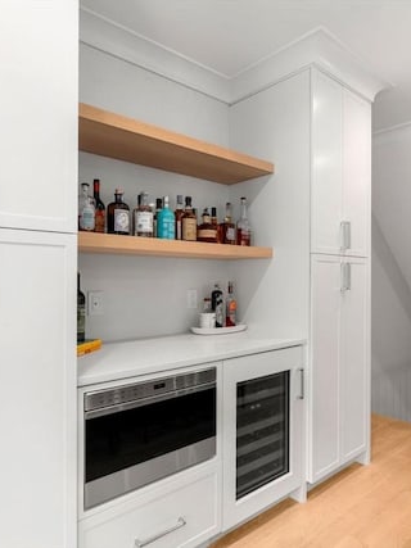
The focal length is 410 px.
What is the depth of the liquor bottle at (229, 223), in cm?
243.6
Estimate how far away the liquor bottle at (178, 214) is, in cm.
228.3
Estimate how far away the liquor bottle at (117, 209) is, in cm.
198.9
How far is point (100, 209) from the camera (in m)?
1.963
